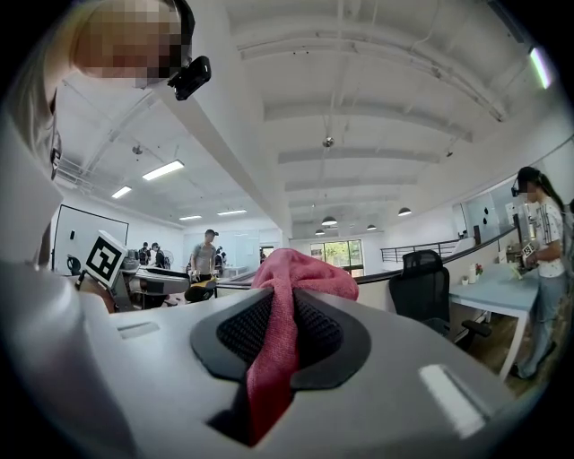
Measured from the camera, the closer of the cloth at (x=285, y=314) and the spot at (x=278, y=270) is the cloth at (x=285, y=314).
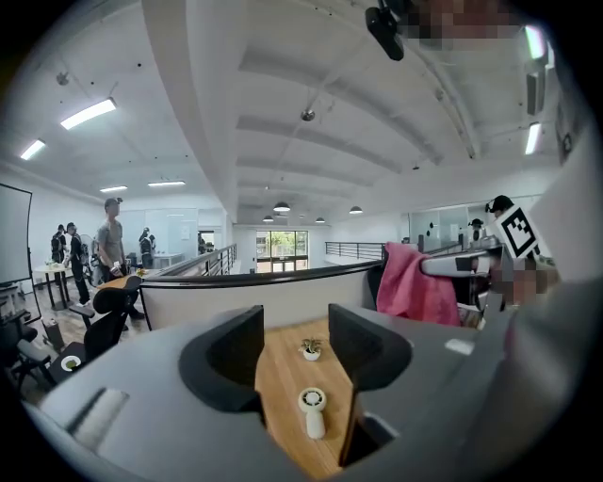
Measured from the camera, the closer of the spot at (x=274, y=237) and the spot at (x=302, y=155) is the spot at (x=302, y=155).
